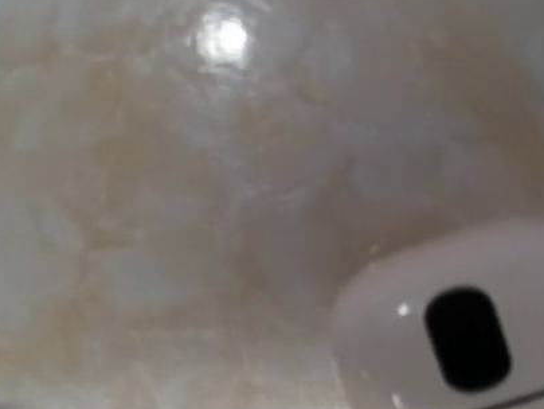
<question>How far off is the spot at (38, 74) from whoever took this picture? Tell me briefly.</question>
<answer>It's about 15.2 centimeters away.</answer>
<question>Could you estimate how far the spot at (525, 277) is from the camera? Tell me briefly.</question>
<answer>I'd estimate 11.4 centimeters.</answer>
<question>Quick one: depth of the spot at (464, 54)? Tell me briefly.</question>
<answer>I'd estimate 12.9 centimeters.</answer>
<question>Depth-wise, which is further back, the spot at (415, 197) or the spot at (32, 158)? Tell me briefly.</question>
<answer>I think the spot at (32, 158).</answer>
